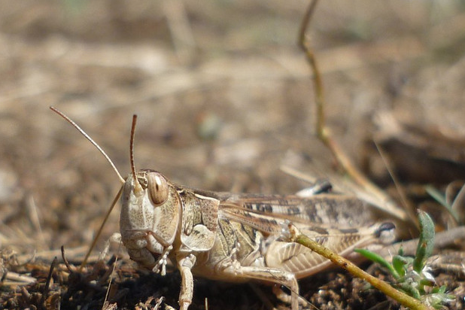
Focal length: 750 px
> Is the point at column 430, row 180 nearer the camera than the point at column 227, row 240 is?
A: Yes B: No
B
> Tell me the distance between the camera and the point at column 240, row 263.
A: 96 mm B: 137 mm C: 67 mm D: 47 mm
A
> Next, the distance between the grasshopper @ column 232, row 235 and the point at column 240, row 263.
4 mm
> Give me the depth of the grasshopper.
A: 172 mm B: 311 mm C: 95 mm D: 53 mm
C
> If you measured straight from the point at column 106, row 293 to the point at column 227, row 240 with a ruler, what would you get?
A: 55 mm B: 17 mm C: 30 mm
B
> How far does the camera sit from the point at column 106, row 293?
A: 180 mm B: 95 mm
B
